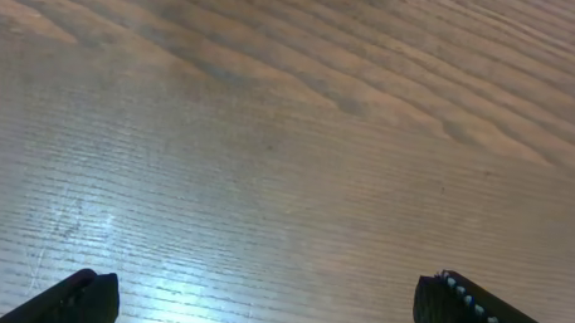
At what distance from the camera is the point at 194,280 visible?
26.2 centimetres

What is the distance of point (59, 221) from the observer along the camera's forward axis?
0.23m

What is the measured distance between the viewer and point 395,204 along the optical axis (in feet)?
0.95

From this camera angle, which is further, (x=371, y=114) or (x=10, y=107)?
(x=371, y=114)

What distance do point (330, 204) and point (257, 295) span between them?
7.9cm

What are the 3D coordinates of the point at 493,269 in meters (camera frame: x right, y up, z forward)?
(0.158, -0.083, 0.323)

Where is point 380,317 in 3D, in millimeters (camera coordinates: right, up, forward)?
(67, -114, 303)

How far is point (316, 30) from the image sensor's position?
0.836 ft

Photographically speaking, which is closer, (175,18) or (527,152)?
(175,18)

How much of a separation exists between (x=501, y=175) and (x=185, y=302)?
243 millimetres

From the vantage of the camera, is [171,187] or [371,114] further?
[371,114]

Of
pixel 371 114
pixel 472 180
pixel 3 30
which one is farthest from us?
pixel 472 180

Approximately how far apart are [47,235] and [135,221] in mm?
51

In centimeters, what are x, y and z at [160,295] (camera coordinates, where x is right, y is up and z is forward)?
(-8.1, -8.6, 25.8)

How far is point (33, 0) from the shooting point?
21.2 cm

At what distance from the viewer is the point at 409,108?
280 mm

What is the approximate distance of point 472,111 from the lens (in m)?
0.29

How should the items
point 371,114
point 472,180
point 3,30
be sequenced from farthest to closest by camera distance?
1. point 472,180
2. point 371,114
3. point 3,30

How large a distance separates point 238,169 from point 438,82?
0.488ft

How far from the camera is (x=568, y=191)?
328 mm

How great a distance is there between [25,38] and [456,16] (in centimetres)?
26.7

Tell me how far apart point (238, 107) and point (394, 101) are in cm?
10.5

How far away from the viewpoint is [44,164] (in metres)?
0.23
